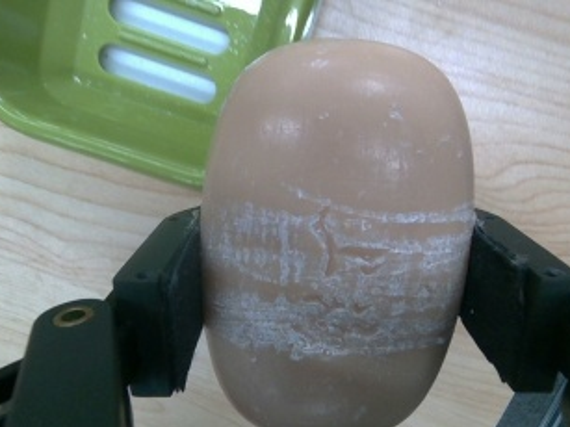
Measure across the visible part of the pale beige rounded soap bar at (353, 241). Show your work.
Actual size ≈ 5.4 cm
Endpoints: (203, 241), (468, 241)
Apparent size = 468 - 203 = 265 px
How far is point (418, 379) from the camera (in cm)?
8.3
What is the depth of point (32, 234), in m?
0.168
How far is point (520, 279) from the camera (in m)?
0.071
